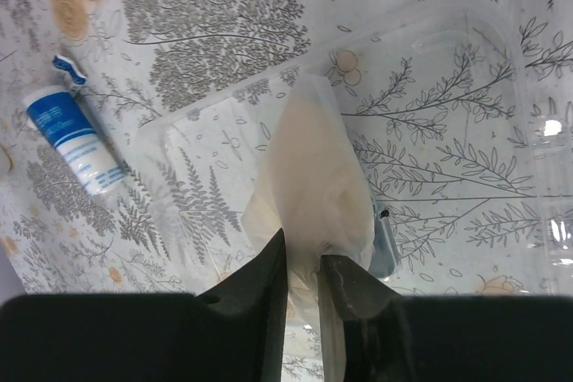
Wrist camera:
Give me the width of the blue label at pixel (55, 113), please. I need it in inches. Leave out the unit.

1.2

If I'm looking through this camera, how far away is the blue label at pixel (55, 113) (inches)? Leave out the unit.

9.6

